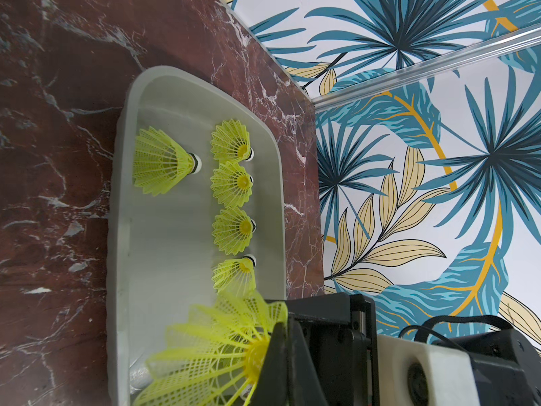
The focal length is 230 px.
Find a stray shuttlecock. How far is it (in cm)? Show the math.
Location: (163, 164)
Opposite edges: (142, 187), (175, 141)
Apparent size = √((175 − 142)² + (187 − 141)²) = 57 px
Actual size ≈ 6.0 cm
Depth = focal length × actual size / apparent size = 230 × 6.0 / 57 = 24.2 cm
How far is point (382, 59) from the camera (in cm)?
63.5
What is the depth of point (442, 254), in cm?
62.1
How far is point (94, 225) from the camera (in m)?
0.216
